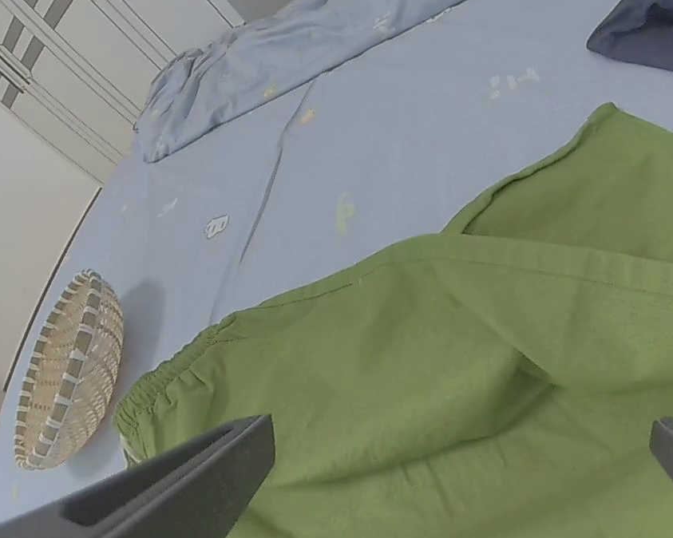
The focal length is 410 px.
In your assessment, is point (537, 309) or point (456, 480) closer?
point (537, 309)

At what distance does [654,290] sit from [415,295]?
144 mm

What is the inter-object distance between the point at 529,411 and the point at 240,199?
445 mm

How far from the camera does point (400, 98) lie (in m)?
0.429

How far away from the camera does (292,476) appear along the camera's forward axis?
233 millimetres

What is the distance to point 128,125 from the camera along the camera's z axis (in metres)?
1.730

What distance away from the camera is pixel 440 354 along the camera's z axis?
213 mm

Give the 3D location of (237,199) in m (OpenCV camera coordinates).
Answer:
(-0.131, -0.088, 0.546)

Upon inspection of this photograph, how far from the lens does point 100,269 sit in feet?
2.666

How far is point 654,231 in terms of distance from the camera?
17.2cm

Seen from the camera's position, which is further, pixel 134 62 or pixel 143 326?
pixel 134 62

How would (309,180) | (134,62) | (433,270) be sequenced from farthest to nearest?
(134,62)
(309,180)
(433,270)

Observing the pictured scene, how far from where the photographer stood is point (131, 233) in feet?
2.572

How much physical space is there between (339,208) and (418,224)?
3.92 inches

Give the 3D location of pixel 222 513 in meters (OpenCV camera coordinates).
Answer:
(-0.025, 0.050, 0.081)

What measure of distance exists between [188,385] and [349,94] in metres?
0.383

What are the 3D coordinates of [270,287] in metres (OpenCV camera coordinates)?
(-0.062, 0.018, 0.397)

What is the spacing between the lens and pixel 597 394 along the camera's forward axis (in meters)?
0.169

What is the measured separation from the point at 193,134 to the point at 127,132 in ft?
3.945

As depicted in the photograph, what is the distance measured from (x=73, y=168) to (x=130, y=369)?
210.0 cm

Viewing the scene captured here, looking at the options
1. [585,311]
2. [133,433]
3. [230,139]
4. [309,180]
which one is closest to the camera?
[585,311]

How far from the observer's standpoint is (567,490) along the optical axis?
15.5 centimetres
